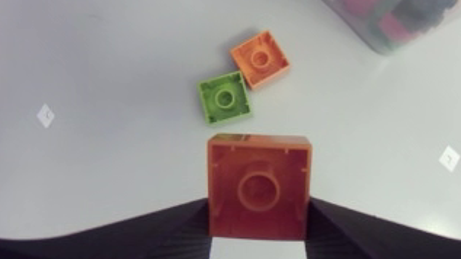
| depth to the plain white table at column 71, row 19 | 10.5 inches |
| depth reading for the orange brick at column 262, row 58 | 9.3 inches |
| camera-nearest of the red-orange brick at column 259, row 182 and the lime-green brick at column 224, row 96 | the red-orange brick |
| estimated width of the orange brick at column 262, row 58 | 1.3 inches |
